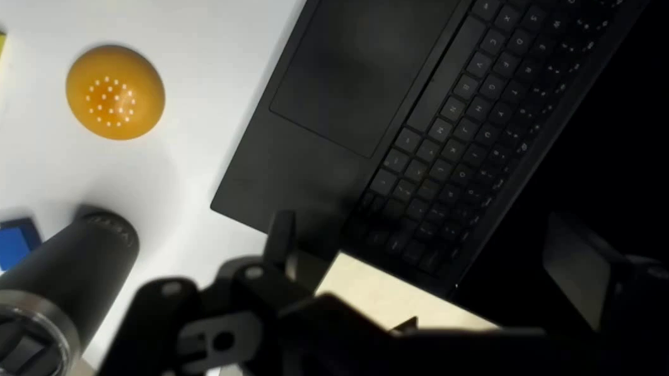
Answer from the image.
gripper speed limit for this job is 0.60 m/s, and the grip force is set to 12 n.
<question>depth check: point column 356, row 267 vs the orange dome at column 115, row 92, which is farther
Answer in a sentence.</question>
<answer>The orange dome at column 115, row 92 is farther.</answer>
<question>Report the depth value at point column 197, row 249. In cm, please. Roughly is fine. Tell me briefly.</question>
<answer>Estimated at 40 cm.</answer>
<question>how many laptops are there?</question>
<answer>there is one laptop.</answer>
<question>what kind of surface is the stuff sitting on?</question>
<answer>a plain white tabletop</answer>
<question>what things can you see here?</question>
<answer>there's a black laptop, an orange dome with white dots, a black cylinder that looks like a tumbler, a blue block-like thing and part of a black gripper.</answer>
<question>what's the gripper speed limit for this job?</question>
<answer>the gripper speed limit is 0.60 m/s.</answer>
<question>Is the black tumbler at column 70, row 268 more than 70 cm from where the picture was taken?</question>
<answer>No</answer>
